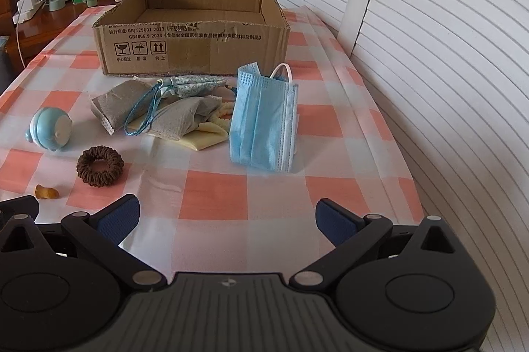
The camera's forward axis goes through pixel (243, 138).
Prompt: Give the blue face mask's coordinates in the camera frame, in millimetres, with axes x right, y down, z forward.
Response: 31, -5, 256

